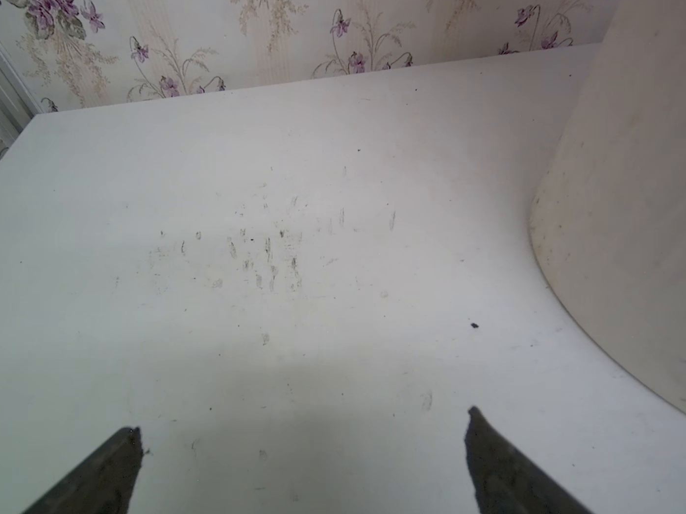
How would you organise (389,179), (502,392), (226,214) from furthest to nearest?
(389,179) > (226,214) > (502,392)

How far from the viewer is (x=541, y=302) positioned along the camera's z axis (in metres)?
0.21

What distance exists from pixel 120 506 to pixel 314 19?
42.4cm

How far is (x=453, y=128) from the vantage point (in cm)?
31.8

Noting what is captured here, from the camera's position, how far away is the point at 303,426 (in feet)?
0.54

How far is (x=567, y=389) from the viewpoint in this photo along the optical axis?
179 millimetres

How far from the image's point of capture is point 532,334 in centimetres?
19.6

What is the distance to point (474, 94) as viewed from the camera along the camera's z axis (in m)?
0.35

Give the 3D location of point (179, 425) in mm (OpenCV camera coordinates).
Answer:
(-85, 82, 162)

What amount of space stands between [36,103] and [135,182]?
8.66 inches

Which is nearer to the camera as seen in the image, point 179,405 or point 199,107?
point 179,405

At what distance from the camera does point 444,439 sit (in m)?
0.16

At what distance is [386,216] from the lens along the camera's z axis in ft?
0.82

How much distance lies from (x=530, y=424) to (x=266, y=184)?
22.9 centimetres

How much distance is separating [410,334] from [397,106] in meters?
0.24

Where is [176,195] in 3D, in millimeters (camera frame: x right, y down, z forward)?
(-144, -49, 268)

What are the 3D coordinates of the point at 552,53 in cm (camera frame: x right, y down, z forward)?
(23.4, -21.6, 40.5)

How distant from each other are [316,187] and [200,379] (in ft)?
0.53

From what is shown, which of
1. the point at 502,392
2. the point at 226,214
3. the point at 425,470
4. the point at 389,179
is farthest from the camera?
the point at 389,179

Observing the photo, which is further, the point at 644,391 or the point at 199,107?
the point at 199,107

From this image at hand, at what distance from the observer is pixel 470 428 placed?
0.312 feet

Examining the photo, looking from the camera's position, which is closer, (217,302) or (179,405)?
(179,405)

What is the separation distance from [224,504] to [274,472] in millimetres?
25
